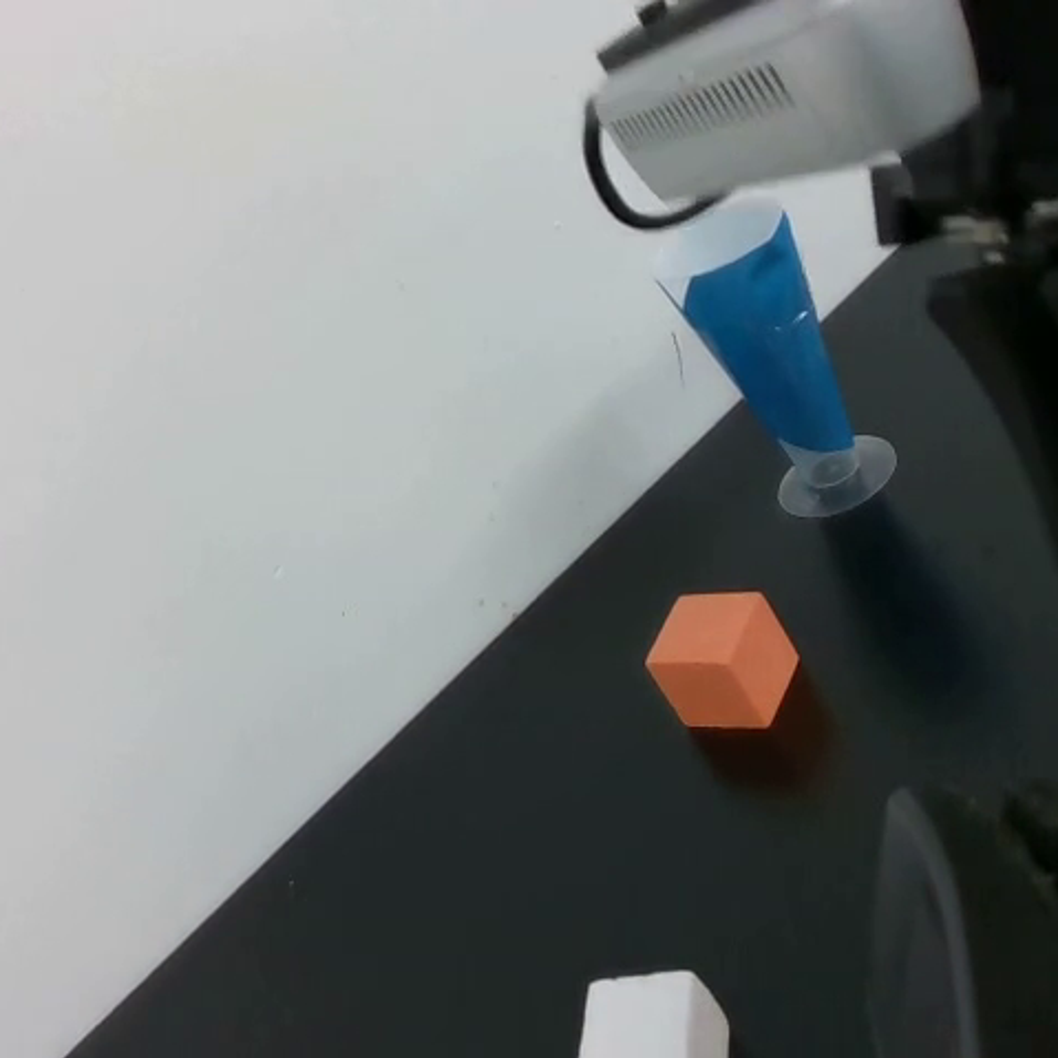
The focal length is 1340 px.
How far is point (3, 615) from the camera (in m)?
0.536
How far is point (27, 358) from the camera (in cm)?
52.5
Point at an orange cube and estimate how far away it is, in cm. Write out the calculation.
Position in the image: (725, 659)
Endpoints: (646, 661), (798, 661)
Apparent size = 798 − 646 = 152 px
Real size ≈ 6.2 cm
Depth = focal length × real size ÷ apparent size = 1340 × 6.2 ÷ 152 = 54.7 cm
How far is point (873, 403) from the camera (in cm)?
65.6
